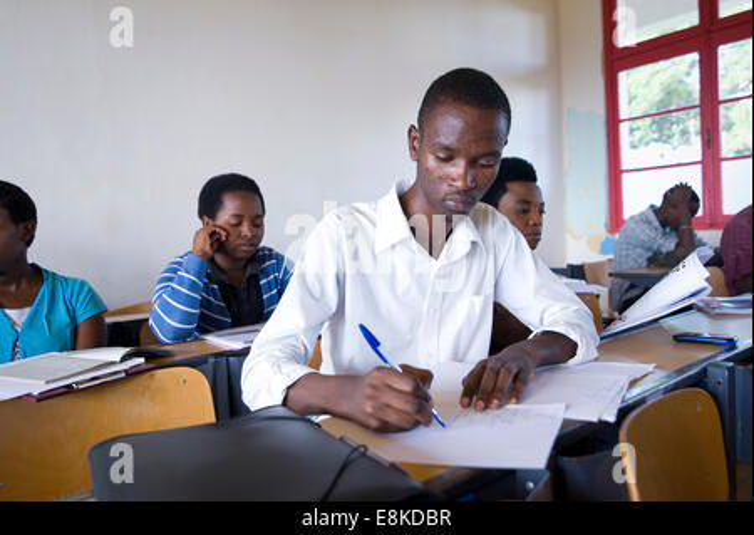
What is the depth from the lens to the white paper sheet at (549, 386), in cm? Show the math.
Edge pixels: (434, 372), (653, 370)
Real span parallel to the image plane: about 34.1 cm
Apparent span = sqrt((653 - 434)^2 + (372 - 370)^2) = 219 px
Focal length: about 540 px
Distance from the camera = focal length * real span / apparent span = 540 * 34.1 / 219 = 84.1 cm
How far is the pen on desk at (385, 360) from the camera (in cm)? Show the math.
Edge pixels: (358, 324), (443, 428)
Real span parallel to the image plane: about 18.5 cm
Apparent span = sqrt((443 - 358)^2 + (428 - 324)^2) = 134 px
Distance from the camera = focal length * real span / apparent span = 540 * 18.5 / 134 = 74.6 cm
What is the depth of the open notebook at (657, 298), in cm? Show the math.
Edge pixels: (602, 339), (699, 258)
Real span parallel to the image plane: about 26.6 cm
Apparent span = sqrt((699 - 602)^2 + (339 - 258)^2) = 126 px
Distance from the camera = focal length * real span / apparent span = 540 * 26.6 / 126 = 114.0 cm
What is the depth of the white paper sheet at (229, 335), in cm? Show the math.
Edge pixels: (202, 338), (262, 328)
Real span parallel to the image plane: about 18.1 cm
Apparent span = sqrt((262 - 202)^2 + (338 - 328)^2) = 61 px
Distance from the camera = focal length * real span / apparent span = 540 * 18.1 / 61 = 160.2 cm
